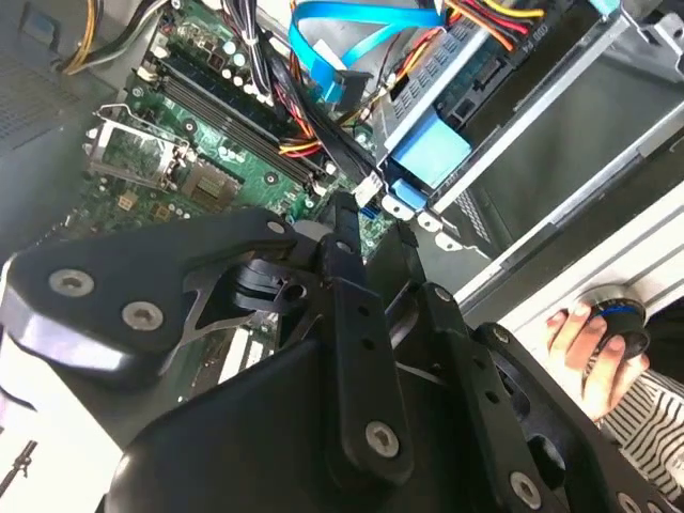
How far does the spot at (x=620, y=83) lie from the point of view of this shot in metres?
0.232 m
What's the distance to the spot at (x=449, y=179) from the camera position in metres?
0.208 m
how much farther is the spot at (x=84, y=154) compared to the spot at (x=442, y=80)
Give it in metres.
0.142 m
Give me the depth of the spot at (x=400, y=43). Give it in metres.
0.281 m
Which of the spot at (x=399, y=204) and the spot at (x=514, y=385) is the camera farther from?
the spot at (x=399, y=204)
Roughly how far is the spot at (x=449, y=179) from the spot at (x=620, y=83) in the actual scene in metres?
0.120 m
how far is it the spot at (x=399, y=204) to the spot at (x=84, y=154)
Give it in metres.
0.262 m
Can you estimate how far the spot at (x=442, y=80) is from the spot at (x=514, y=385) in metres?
0.135 m
